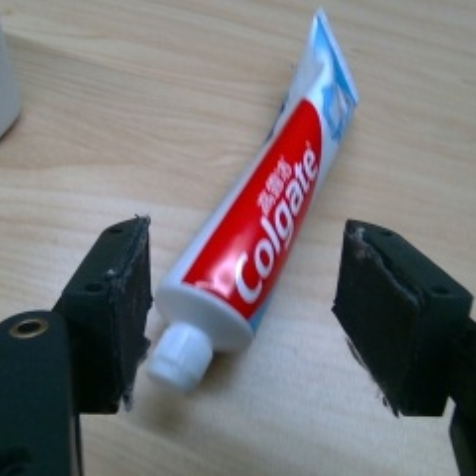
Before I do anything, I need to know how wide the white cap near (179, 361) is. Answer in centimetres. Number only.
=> 1.7
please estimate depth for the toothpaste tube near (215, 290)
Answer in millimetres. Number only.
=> 135
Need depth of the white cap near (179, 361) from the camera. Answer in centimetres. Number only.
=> 13.2
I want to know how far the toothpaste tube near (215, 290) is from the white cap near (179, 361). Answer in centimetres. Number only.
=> 2.4
